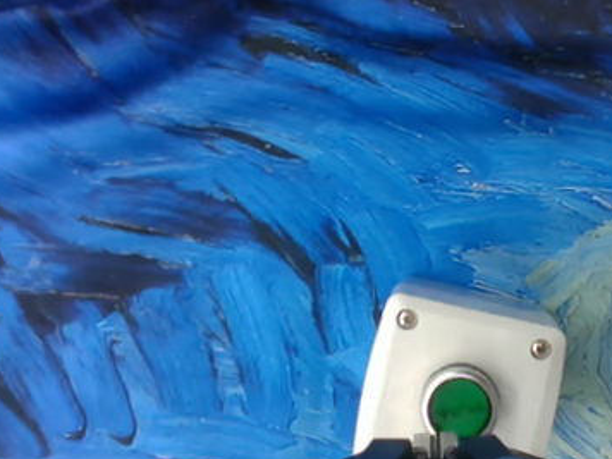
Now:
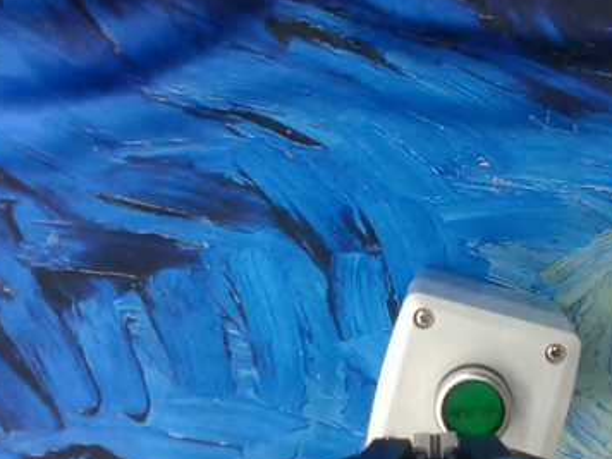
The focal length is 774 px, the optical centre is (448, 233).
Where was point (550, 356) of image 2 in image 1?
[536, 352]
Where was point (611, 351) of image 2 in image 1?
[599, 353]
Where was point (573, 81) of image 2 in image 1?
[547, 85]
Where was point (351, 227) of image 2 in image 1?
[334, 239]
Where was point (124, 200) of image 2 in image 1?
[106, 221]
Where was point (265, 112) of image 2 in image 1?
[243, 128]
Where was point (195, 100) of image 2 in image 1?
[172, 119]
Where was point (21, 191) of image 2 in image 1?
[2, 217]
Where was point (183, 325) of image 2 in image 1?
[167, 345]
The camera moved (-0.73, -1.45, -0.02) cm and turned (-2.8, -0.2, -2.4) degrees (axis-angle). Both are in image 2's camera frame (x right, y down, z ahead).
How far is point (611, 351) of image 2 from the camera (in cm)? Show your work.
Same point in image 1: (599, 353)
Lens distortion: small
Corrected for the turn = (599, 353) rotated by (2.8, 0.2, 2.4) degrees = (596, 321)
Parallax in y = 321 - 351 = -30 px
Pixels from centre = 321 - 233 = 88 px
Depth = (focal length · move down - pixels from centre · move ahead) / parallax = (774 · (-1.45) - 88 · (-0.02)) / (-30) = (-1122.3 - (-1.76)) / (-30) = -1120.54 / (-30) = 37.4 cm
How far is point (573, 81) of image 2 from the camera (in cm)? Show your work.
Same point in image 1: (547, 85)
Lens distortion: small
Corrected for the turn = (547, 85) rotated by (2.8, 0.2, 2.4) degrees = (558, 50)
Parallax in y = 50 - 81 = -31 px
Pixels from centre = 50 - 233 = -183 px
Depth = (focal length · move down - pixels from centre · move ahead) / parallax = (774 · (-1.45) - (-183) · (-0.02)) / (-31) = (-1122.3 - 3.66) / (-31) = -1125.96 / (-31) = 36.3 cm
